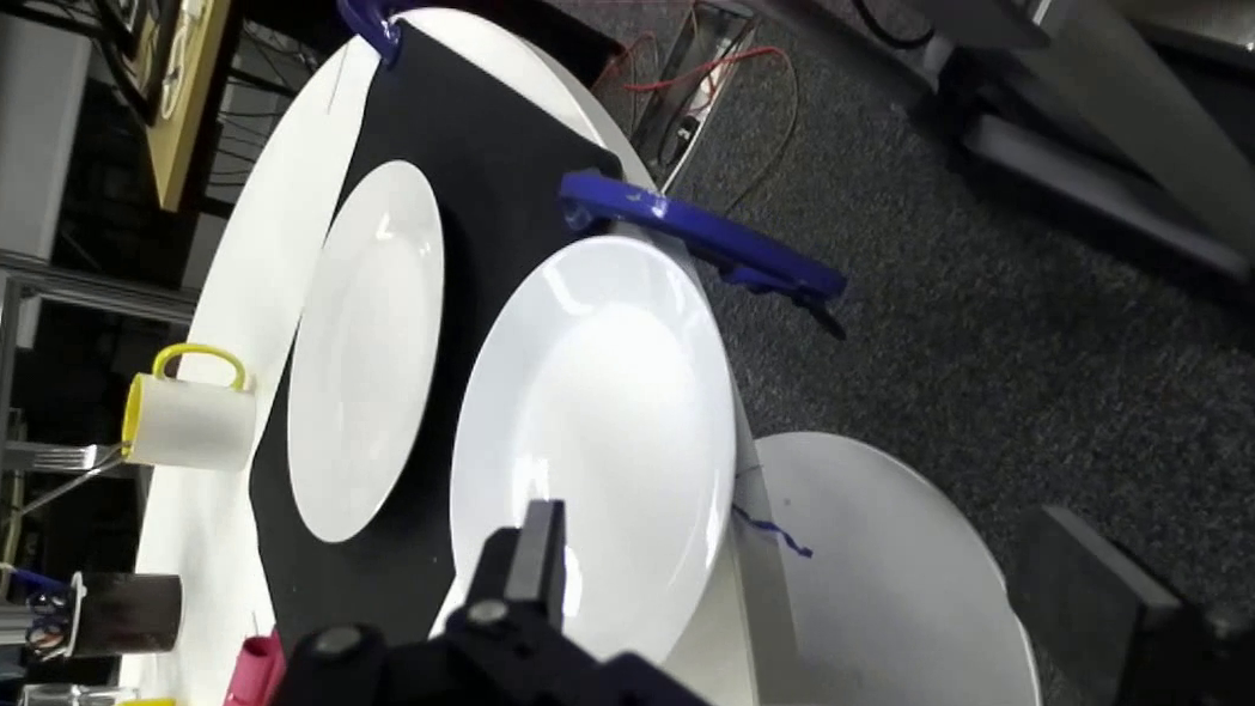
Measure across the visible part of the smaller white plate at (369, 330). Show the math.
True size ~ 24.0 cm
Opposite edges: (323, 540), (407, 163)
Apparent size = sqrt((407 - 323)**2 + (540 - 163)**2) = 386 px
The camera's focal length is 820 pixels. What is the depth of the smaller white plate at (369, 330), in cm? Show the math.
Depth = focal length * true size / apparent size = 820 * 24.0 / 386 = 51.0 cm
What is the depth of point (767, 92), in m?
1.34
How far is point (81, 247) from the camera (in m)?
3.95
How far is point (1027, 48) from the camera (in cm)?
29.4
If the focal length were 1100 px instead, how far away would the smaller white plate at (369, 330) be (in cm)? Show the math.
Depth = focal length * true size / apparent size = 1100 * 24.0 / 386 = 68.4 cm
